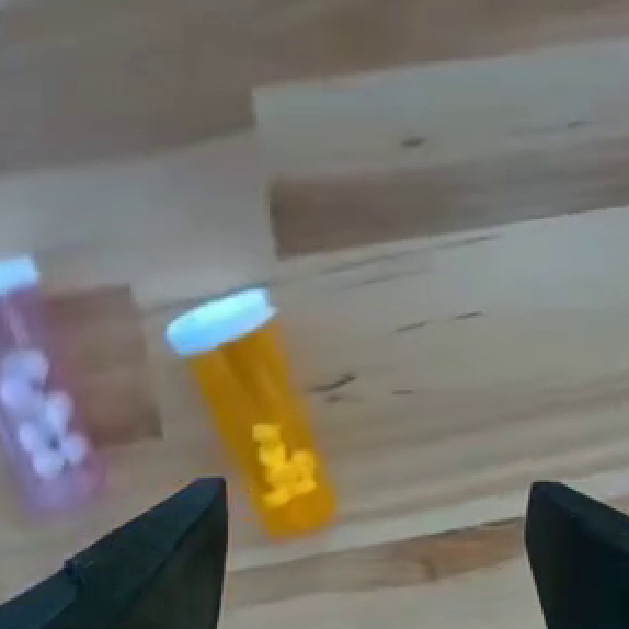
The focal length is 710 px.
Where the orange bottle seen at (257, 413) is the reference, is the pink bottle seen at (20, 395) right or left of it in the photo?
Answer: left
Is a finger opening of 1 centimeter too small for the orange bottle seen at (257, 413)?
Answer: yes
